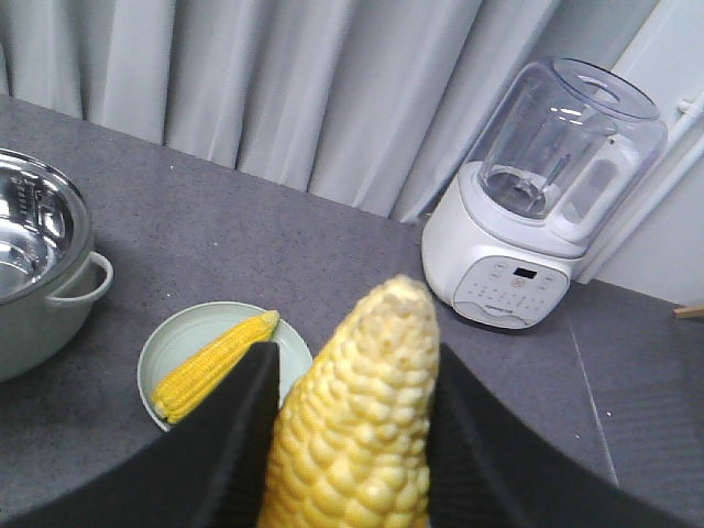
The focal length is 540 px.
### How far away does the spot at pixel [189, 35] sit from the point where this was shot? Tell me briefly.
Close to 32.1 inches.

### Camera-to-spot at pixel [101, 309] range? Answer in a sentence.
The spot at pixel [101, 309] sits about 25.8 inches away.

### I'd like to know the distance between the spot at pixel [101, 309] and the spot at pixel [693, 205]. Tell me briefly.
Just about 35.6 inches.

